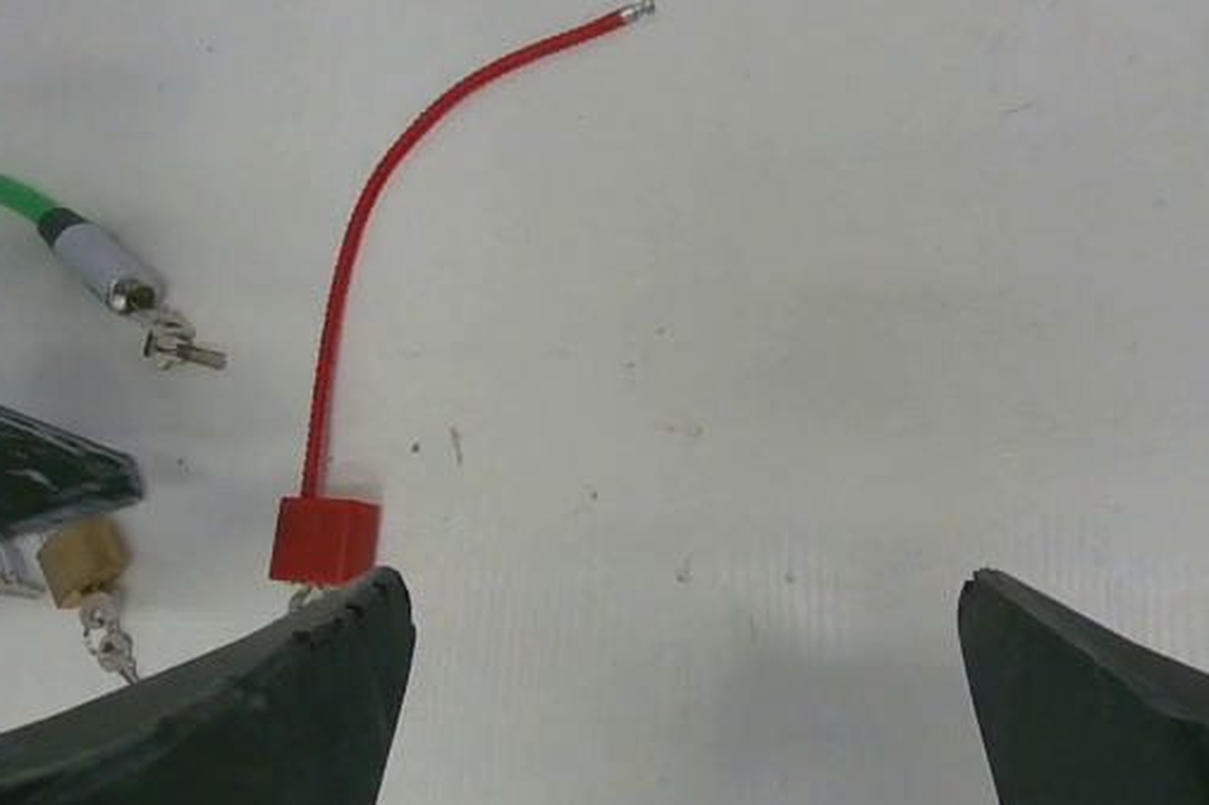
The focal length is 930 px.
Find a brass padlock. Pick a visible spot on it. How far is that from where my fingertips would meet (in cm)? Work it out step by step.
Where the fingertips would meet: at (687, 592), depth: about 14.9 cm
Brass padlock: at (84, 557), depth: about 35.2 cm
Ahead = object depth - fingertip depth = 35.2 - 14.9 = 20.3 cm
Right of the fingertips: about -23.3 cm
Down from the fingertips: about 1.1 cm
Straight-line distance = sqrt(ahead^2 + right^2 + down^2) = sqrt(20.3^2 + (-23.3)^2 + 1.1^2) = 30.9 cm
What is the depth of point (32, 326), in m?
0.39
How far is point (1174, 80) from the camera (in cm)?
30.5
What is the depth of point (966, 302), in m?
0.31
